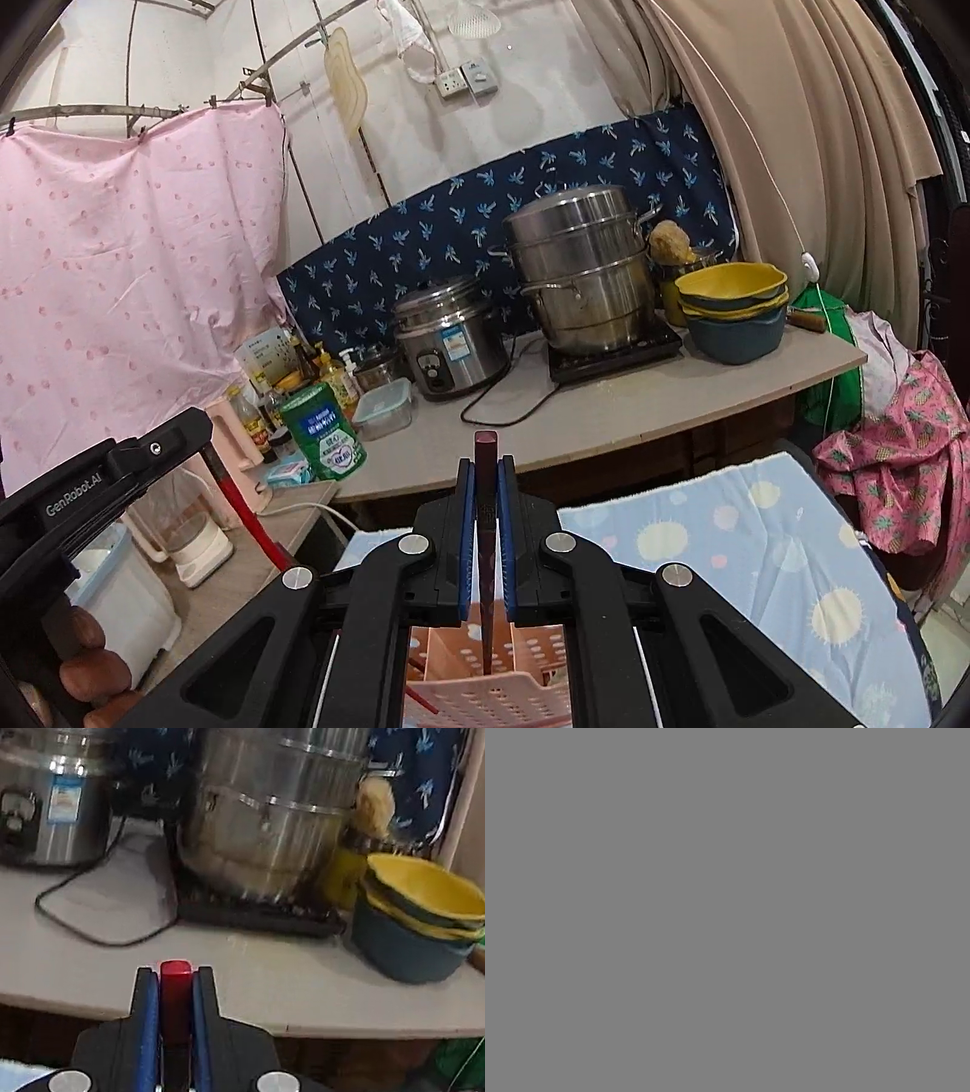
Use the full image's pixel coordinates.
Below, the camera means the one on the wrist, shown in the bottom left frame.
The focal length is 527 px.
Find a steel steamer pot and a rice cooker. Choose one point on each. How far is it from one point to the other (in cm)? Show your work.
Steel steamer pot: pixel (276, 786), depth ≈ 73.1 cm
Rice cooker: pixel (45, 795), depth ≈ 78.6 cm
Difference across the image ≈ 34.1 cm
Depth difference = 78.6 - 73.1 = 5.5 cm
Total distance = √(difference across the image² + depth difference²) = √(34.1² + 5.5²) = 34.5 cm
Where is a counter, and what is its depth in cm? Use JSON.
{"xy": [259, 983], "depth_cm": 68.4}
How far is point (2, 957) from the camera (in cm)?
61.2
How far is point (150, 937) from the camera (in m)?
0.730
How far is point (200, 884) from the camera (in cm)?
82.8
